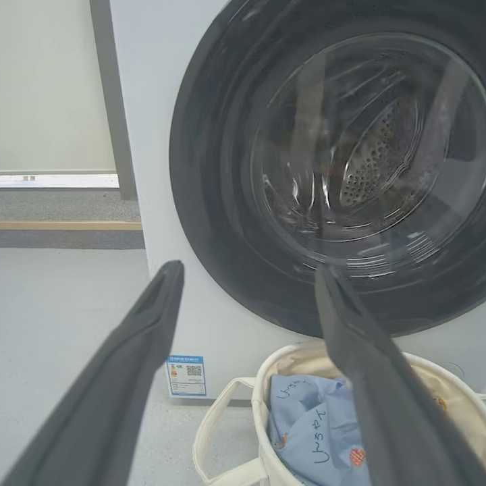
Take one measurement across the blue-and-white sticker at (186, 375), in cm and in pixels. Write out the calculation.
Real size ~ 6.5 cm
Edges: (168, 375), (204, 375)
Size in pixels = 204 - 168 = 36 px
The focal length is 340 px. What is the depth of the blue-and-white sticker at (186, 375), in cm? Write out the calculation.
Depth = focal length * real size / size in pixels = 340 * 6.5 / 36 = 61.4 cm
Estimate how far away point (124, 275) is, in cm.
108.7
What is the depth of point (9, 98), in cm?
125.3
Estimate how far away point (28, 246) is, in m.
1.317
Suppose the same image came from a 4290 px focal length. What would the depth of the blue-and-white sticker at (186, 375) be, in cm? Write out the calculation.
Depth = focal length * real size / size in pixels = 4290 * 6.5 / 36 = 774.6 cm
